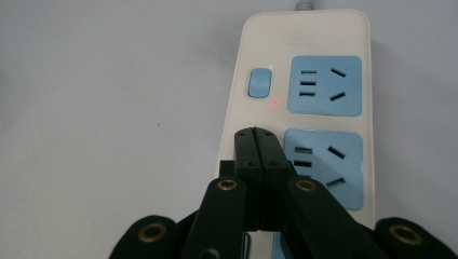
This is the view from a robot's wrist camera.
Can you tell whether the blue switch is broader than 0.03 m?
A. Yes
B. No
B
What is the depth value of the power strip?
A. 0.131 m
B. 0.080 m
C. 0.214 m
A
